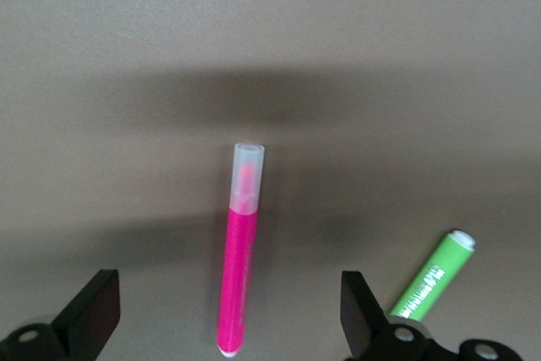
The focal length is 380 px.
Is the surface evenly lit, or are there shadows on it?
The lighting is uneven, with soft, dark shadows falling across the surface.
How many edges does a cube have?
A cube has 12 edges.
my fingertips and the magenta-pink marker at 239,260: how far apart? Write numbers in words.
five centimetres
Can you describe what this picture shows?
A bright pink pen-like marker with a translucent cap and a green cylinder with white lettering lie on a plain grayish-brown surface, with two black gripper fingers at the lower edge.
